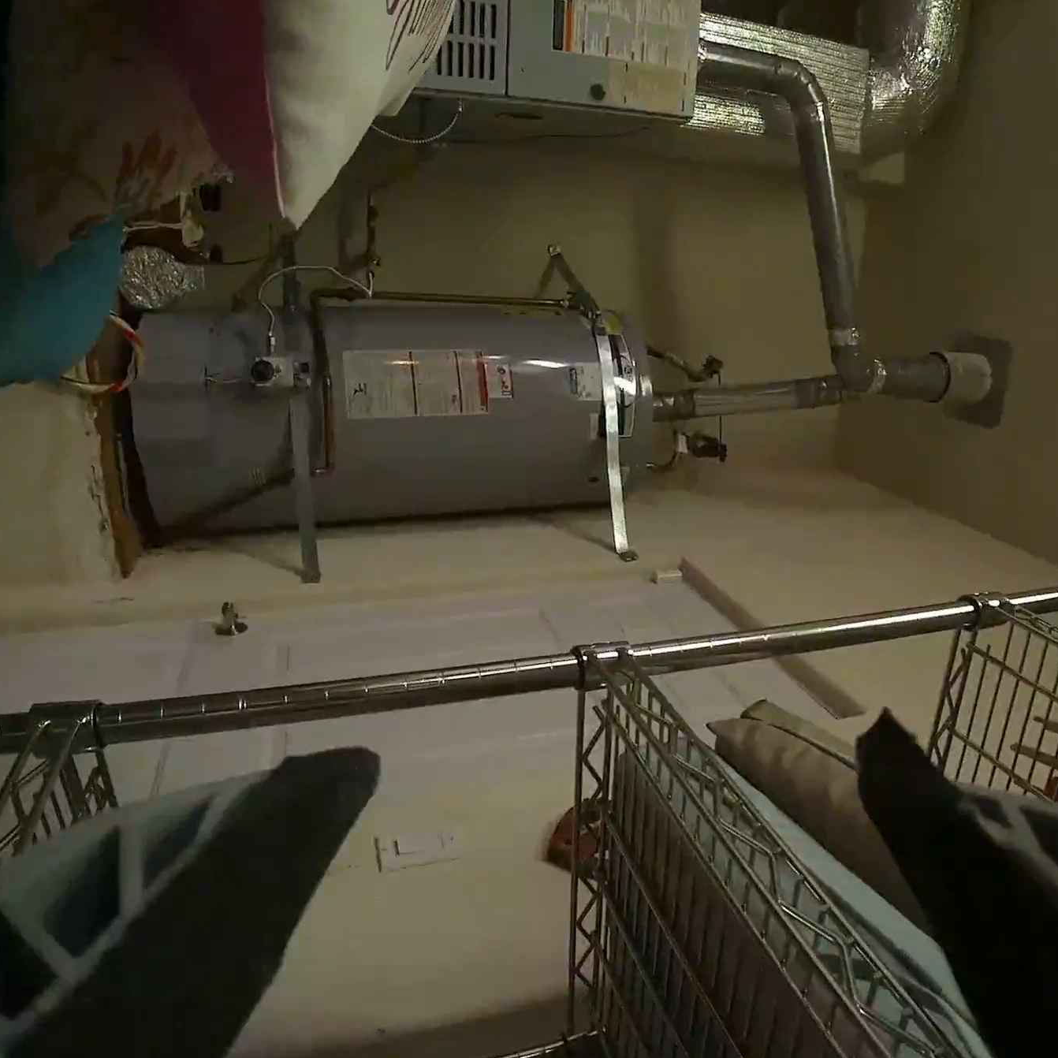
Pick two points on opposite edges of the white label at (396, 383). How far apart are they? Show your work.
Physical size ≈ 38.9 cm
Opposite edges: (341, 384), (489, 383)
Size in the image = sqrt((489 - 341)^2 + (384 - 383)^2) = 148 px
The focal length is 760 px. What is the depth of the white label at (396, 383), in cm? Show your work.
Distance = focal length * physical size / size in the image = 760 * 38.9 / 148 = 199.8 cm
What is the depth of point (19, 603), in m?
1.63
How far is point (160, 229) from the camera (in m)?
1.78
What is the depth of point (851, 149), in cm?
229.4
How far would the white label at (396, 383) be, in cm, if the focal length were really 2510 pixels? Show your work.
Distance = focal length * physical size / size in the image = 2510 * 38.9 / 148 = 659.7 cm
